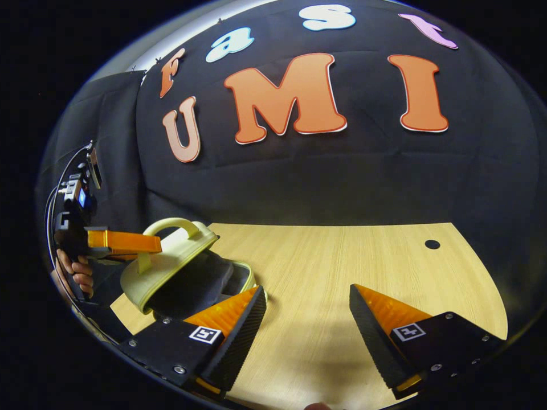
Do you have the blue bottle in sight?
Nope
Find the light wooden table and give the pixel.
(371, 267)
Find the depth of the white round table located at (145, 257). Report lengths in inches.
Not in the image
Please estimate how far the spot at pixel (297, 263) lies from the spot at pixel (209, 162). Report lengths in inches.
21
